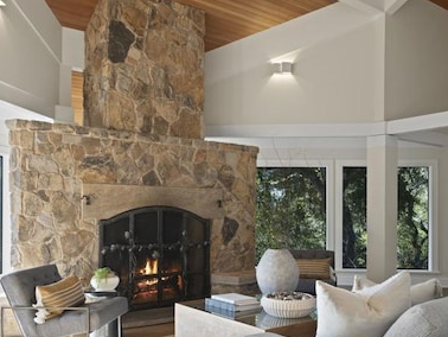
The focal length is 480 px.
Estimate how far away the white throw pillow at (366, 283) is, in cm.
280.3
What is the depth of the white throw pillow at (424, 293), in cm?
256.2
